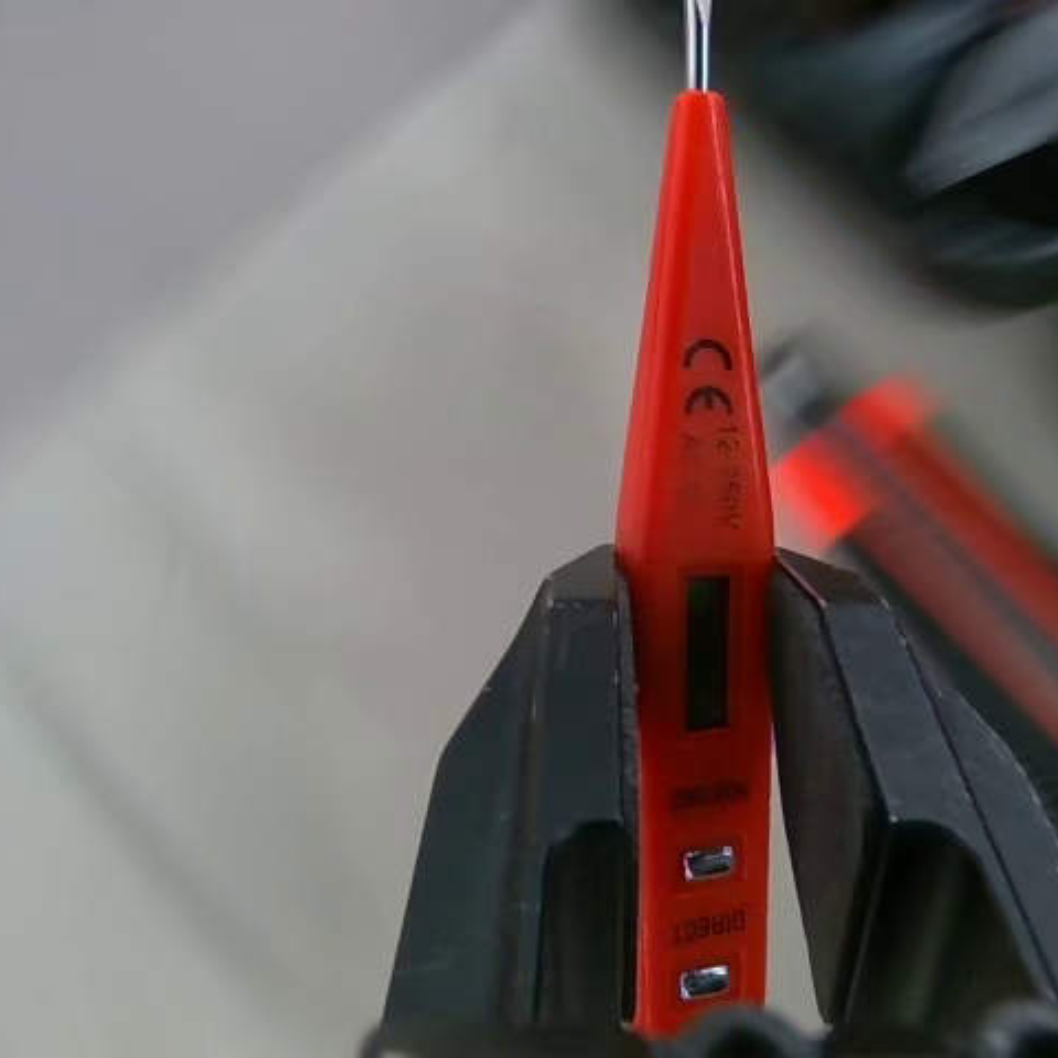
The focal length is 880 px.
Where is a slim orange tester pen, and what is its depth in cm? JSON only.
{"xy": [693, 439], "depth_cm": 8.6}
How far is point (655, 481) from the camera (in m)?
0.085
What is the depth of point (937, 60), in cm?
15.3
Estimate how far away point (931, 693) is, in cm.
7.0
